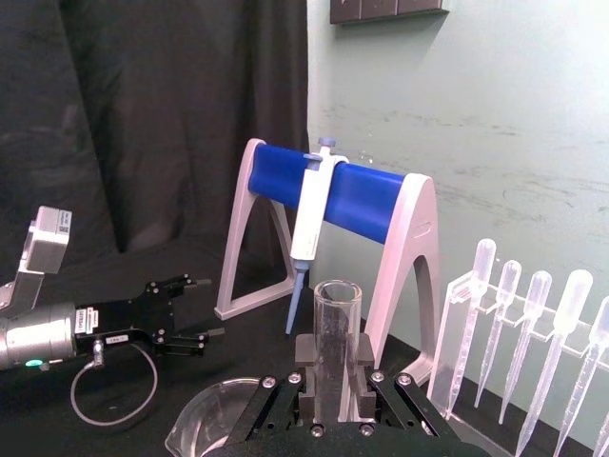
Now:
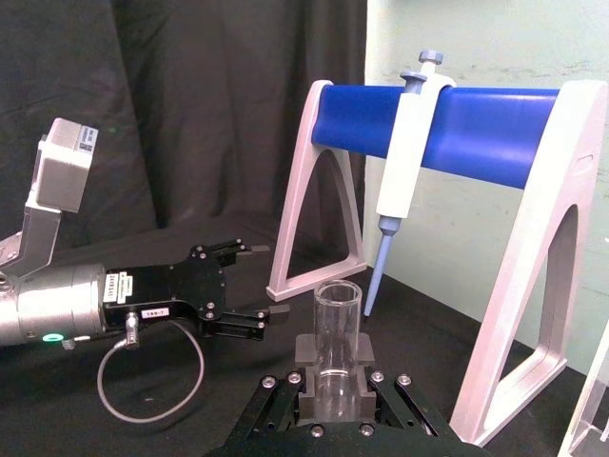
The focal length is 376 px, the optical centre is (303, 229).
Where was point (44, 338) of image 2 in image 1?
[27, 364]
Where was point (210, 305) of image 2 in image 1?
[161, 331]
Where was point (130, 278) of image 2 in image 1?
[96, 312]
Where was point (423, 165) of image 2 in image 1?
[325, 219]
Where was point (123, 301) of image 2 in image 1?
[90, 331]
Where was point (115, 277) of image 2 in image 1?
[84, 312]
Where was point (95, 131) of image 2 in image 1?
[70, 214]
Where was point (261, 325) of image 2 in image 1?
[201, 345]
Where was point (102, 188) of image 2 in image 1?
hidden
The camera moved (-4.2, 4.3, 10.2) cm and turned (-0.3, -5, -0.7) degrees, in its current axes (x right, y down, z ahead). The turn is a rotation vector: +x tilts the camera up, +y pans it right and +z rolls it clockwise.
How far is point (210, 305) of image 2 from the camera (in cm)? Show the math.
In image 1: (161, 331)
Lens distortion: small
Without the rotation = (161, 331) rotated by (0.3, 5, 0.7) degrees = (196, 325)
Disparity in y = 325 - 305 = 20 px
Pixels from centre = 325 - 229 = 96 px
Depth = (focal length * move down - pixels from centre * move ahead) / disparity = (376 * 4.3 - 96 * 10.2) / 20 = (1616.8 - 979.2) / 20 = 637.6 / 20 = 31.9 cm
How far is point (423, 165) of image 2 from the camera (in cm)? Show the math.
In image 1: (325, 219)
Lens distortion: small
Without the rotation = (325, 219) rotated by (0.3, 5, 0.7) degrees = (358, 217)
Disparity in x = 358 - 423 = -65 px
Pixels from centre = 358 - 303 = 55 px
Depth = (focal length * move right - pixels from centre * move ahead) / disparity = (376 * (-4.2) - 55 * 10.2) / (-65) = (-1579.2 - 561) / (-65) = -2140.2 / (-65) = 32.9 cm
